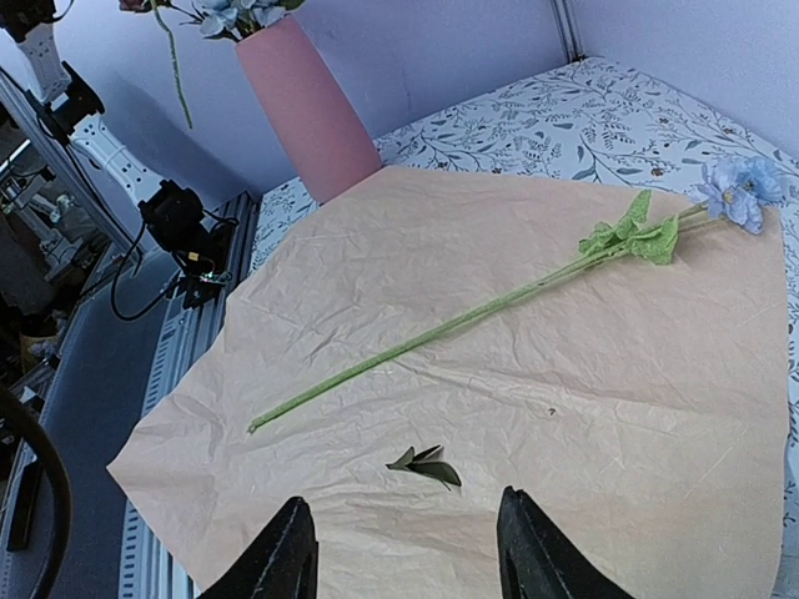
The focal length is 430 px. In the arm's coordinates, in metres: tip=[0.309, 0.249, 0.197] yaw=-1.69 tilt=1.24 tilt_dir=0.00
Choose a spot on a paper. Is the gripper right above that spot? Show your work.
Paper: pixel (622, 396)
Going straight down, the gripper lands at: (513, 579)
Gap right in the image ≈ 0.097 m
Gap up in the image ≈ 0.109 m
Image right, in the arm's axes = (cos(yaw), sin(yaw)) = (cos(-1.69), sin(-1.69)) = (-0.119, -0.993)
Image up, in the arm's axes = (-sin(yaw), cos(yaw)) = (0.993, -0.119)
Move = gap right × image right + gap up × image up = 0.097 × (-0.119, -0.993) + 0.109 × (0.993, -0.119) = (0.097, -0.109) m
Target = tip + move = (0.309, 0.249) + (0.097, -0.109) = (0.406, 0.140) m
Distance to move = √(0.097² + (-0.109)²) = 0.146 m
Lined up (within 0.02 m)? 0.146 ≥ 0.02, so no
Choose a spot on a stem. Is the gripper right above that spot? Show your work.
Stem: pixel (614, 252)
Going straight down, the gripper lands at: (513, 579)
Gap right in the image ≈ 0.135 m
Gap up in the image ≈ 0.234 m
Image right, in the arm's axes = (cos(yaw), sin(yaw)) = (cos(-1.69), sin(-1.69)) = (-0.119, -0.993)
Image up, in the arm's axes = (-sin(yaw), cos(yaw)) = (0.993, -0.119)
Move = gap right × image right + gap up × image up = 0.135 × (-0.119, -0.993) + 0.234 × (0.993, -0.119) = (0.216, -0.162) m
Target = tip + move = (0.309, 0.249) + (0.216, -0.162) = (0.525, 0.087) m
Distance to move = √(0.216² + (-0.162)²) = 0.270 m
Lined up (within 0.02 m)? 0.270 ≥ 0.02, so no
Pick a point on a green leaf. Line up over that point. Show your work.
Green leaf: pixel (637, 215)
Going straight down, the gripper lands at: (513, 579)
Gap right in the image ≈ 0.163 m
Gap up in the image ≈ 0.245 m
Image right, in the arm's axes = (cos(yaw), sin(yaw)) = (cos(-1.69), sin(-1.69)) = (-0.119, -0.993)
Image up, in the arm's axes = (-sin(yaw), cos(yaw)) = (0.993, -0.119)
Move = gap right × image right + gap up × image up = 0.163 × (-0.119, -0.993) + 0.245 × (0.993, -0.119) = (0.224, -0.191) m
Target = tip + move = (0.309, 0.249) + (0.224, -0.191) = (0.533, 0.058) m
Distance to move = √(0.224² + (-0.191)²) = 0.294 m
Lined up before the move (within 0.02 m)? 0.294 ≥ 0.02, so no
